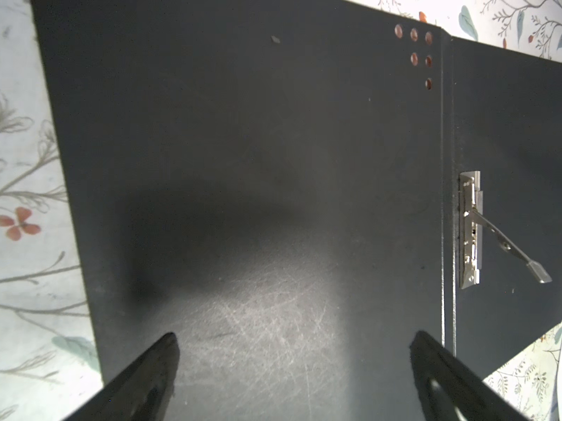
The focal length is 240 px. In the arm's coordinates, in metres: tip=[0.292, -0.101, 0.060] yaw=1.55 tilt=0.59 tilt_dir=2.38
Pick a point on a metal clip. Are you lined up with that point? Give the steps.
Metal clip: pixel (473, 220)
Spot straight below the gripper: (256, 295)
Error right in the image ≈ 0.210 m
Error up in the image ≈ 0.036 m
Image right, in the arm's axes = (cos(yaw), sin(yaw)) = (cos(1.55), sin(1.55)) = (0.021, 1.000)
Image up, in the arm's axes = (-sin(yaw), cos(yaw)) = (-1.000, 0.021)
Move = error right × image right + error up × image up = 0.210 × (0.021, 1.000) + 0.036 × (-1.000, 0.021) = (-0.032, 0.211) m
Goal = tip + move = (0.292, -0.101) + (-0.032, 0.211) = (0.260, 0.110) m
Length of the move = √((-0.032)² + 0.211²) = 0.213 m
Lined up (within 0.02 m)? 0.213 ≥ 0.02, so no
